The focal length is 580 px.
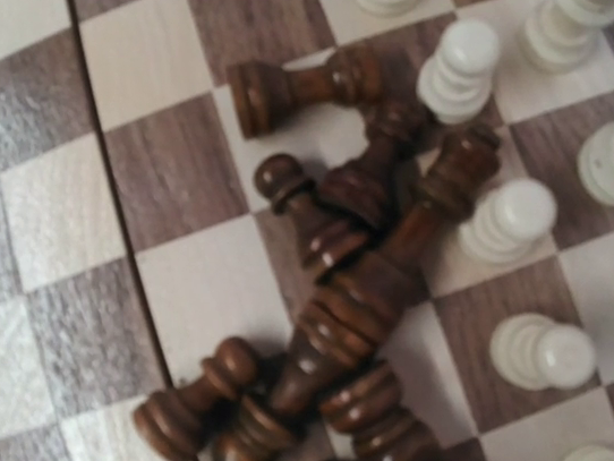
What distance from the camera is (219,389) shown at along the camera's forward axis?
0.11 m

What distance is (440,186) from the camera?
4.29 inches

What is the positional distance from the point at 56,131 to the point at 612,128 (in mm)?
126

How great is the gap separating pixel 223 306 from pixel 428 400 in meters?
0.05

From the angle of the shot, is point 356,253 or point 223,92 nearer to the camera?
point 356,253

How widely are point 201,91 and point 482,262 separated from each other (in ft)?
0.24

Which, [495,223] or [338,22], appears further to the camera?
[338,22]

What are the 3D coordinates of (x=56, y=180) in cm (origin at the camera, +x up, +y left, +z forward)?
(1.2, 5.9, 13.1)

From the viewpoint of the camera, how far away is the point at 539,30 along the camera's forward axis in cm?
11.8

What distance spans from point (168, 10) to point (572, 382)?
12.0 cm

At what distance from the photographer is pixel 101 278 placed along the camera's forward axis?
12.6 cm

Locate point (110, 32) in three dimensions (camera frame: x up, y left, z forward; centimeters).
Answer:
(4.9, 4.9, 13.5)

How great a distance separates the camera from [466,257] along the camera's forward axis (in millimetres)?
121

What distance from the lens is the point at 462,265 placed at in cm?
12.1

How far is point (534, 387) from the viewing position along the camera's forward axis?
0.361ft

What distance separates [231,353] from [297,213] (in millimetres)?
30

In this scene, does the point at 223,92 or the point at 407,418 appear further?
the point at 223,92

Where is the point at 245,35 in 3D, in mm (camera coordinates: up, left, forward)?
(46, 15, 132)

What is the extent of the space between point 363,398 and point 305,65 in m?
0.07

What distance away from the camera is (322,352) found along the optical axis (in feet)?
0.35

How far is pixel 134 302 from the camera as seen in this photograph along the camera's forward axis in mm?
125
